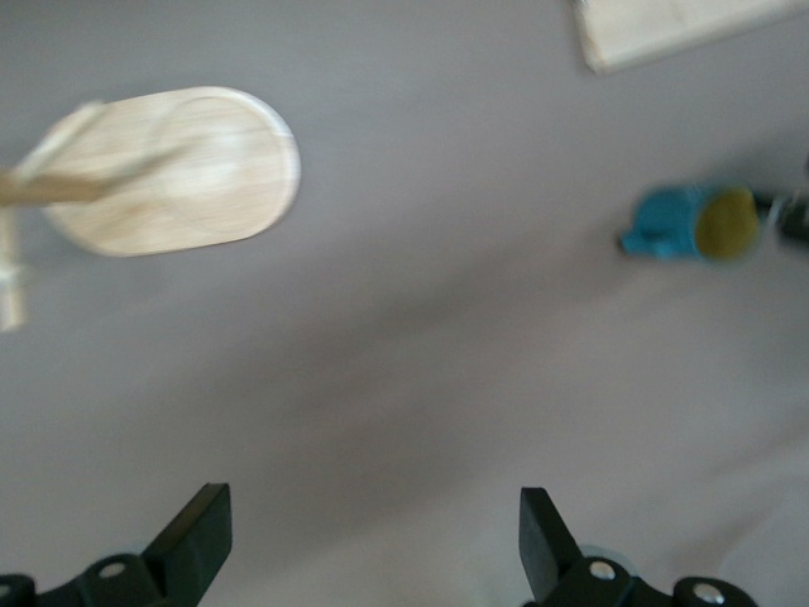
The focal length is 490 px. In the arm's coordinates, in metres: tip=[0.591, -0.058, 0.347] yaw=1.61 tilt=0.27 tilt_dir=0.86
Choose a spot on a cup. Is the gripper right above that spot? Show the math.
Cup: pixel (694, 224)
Where the gripper would land: (329, 280)
Gap right in the picture ≈ 0.343 m
Gap up in the picture ≈ 0.053 m
Picture right, in the arm's axes = (cos(yaw), sin(yaw)) = (cos(1.61), sin(1.61)) = (-0.039, 0.999)
Picture up, in the arm's axes = (-sin(yaw), cos(yaw)) = (-0.999, -0.039)
Move = gap right × picture right + gap up × picture up = 0.343 × (-0.039, 0.999) + 0.053 × (-0.999, -0.039) = (-0.066, 0.341) m
New position = tip + move = (0.591, -0.058) + (-0.066, 0.341) = (0.525, 0.283) m
Distance to move = √((-0.066)² + 0.341²) = 0.347 m
Lined up (within 0.02 m)? 0.347 ≥ 0.02, so no
